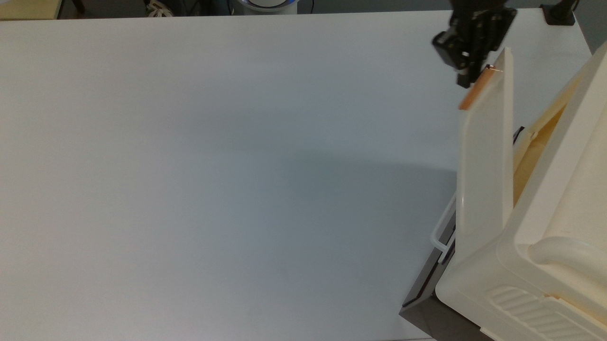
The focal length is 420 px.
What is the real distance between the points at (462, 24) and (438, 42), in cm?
3.4
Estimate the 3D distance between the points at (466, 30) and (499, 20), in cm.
7.2
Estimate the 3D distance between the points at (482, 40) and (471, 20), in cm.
4.9
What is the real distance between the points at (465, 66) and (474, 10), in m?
0.089
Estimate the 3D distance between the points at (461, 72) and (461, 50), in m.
0.030
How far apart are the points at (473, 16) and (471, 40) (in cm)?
3.2
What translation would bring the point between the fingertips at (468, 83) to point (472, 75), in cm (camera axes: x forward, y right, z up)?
-0.6, 0.4, 1.1
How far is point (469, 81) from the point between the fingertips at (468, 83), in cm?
1.9
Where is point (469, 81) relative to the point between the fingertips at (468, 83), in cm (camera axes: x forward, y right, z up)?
-1.9, -0.6, -0.1
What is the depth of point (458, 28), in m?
0.538
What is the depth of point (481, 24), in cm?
54.1
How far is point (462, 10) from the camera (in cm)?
52.6
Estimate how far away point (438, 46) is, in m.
0.556
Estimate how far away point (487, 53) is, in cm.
59.1
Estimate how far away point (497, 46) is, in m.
0.594
